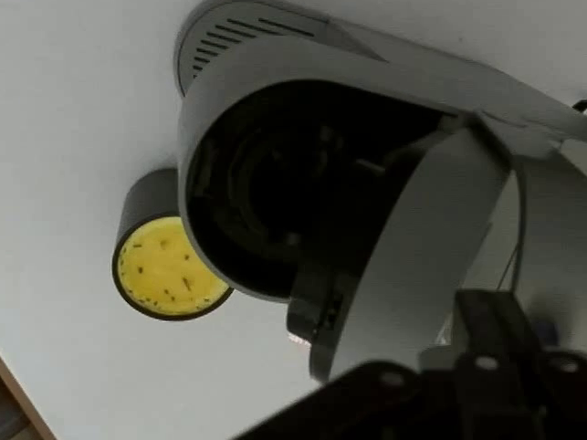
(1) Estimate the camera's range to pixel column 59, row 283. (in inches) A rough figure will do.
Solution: Around 24 inches.
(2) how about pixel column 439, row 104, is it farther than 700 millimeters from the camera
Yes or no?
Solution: no
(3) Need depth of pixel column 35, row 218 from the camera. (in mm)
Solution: Depth: 576 millimeters.
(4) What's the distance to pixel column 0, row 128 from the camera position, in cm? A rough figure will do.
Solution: Estimated at 54 centimeters.
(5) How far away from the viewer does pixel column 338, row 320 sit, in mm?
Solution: I'd estimate 204 millimeters.
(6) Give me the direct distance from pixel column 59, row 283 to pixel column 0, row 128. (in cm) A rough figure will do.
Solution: roughly 14 centimeters
